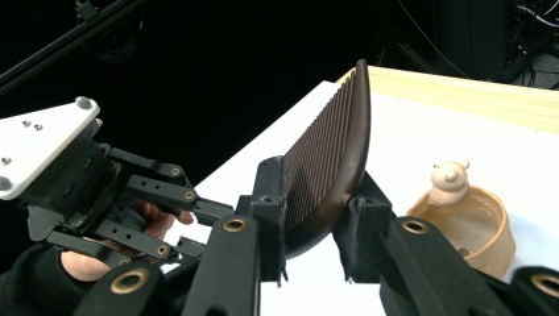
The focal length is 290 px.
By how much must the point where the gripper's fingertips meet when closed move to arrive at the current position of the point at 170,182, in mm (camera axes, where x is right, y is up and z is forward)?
(-85, -11, 90)

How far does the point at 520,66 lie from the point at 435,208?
4.519ft

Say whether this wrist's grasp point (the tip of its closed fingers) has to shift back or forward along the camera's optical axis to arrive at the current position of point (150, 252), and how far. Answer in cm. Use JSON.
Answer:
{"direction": "forward", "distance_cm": 5.8}

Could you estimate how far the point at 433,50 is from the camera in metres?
1.325

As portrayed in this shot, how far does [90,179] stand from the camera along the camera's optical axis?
0.182 m

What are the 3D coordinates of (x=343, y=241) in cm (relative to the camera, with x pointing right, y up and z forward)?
(1.9, -2.4, 8.3)

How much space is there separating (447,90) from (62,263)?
1.829ft

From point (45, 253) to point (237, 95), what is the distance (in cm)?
94.8

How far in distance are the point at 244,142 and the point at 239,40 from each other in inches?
16.02

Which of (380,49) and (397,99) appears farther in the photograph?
(380,49)

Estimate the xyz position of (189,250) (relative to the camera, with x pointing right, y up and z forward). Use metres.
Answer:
(-0.054, -0.056, 0.170)

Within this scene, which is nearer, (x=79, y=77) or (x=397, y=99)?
(x=397, y=99)

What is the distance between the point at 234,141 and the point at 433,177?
1008 millimetres

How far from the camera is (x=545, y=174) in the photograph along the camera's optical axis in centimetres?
29.4

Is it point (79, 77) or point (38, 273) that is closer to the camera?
point (38, 273)

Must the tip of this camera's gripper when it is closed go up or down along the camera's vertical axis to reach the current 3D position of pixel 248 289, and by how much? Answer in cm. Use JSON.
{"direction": "down", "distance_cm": 1.7}

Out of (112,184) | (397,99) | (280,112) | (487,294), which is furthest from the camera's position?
(280,112)

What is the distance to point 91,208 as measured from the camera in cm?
17.7

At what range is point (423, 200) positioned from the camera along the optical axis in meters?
0.254

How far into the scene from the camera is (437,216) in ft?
0.862

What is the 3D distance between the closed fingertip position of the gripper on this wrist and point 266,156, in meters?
0.431

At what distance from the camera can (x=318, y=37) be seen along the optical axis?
1.230 metres

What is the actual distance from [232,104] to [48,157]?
3.349 ft

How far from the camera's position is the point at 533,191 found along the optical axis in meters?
0.288

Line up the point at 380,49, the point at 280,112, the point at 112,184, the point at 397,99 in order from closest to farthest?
the point at 112,184, the point at 397,99, the point at 280,112, the point at 380,49

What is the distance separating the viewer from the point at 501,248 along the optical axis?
216 millimetres

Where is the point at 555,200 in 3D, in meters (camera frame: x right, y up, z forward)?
(0.265, -0.041, 0.273)
